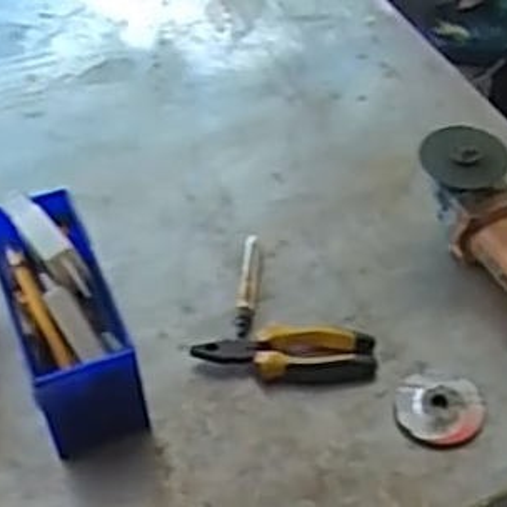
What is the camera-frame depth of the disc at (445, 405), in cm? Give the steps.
Opposite edges: (394, 410), (485, 410)
True span parallel to the image plane ≈ 7.7 cm
Span in the image = 485 − 394 = 91 px
Focal length ≈ 940 px
Distance = focal length × true span / span in the image = 940 × 7.7 / 91 = 79.5 cm
